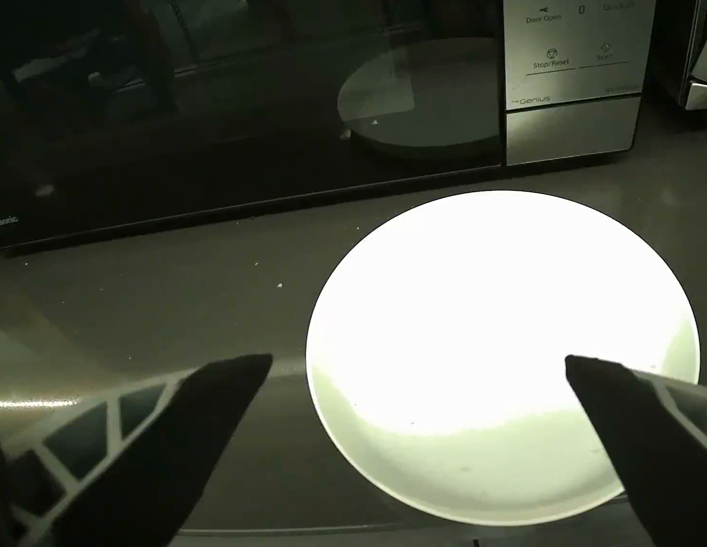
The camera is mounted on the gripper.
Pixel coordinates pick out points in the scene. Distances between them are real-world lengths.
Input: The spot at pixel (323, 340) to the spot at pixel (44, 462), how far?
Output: approx 16.9cm
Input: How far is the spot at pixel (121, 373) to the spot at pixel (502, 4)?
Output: The distance is about 29.7cm.
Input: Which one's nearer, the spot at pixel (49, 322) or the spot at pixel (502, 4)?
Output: The spot at pixel (502, 4), I think.
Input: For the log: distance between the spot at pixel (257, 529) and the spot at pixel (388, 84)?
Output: Approximately 23.4cm.
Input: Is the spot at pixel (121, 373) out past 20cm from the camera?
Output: yes
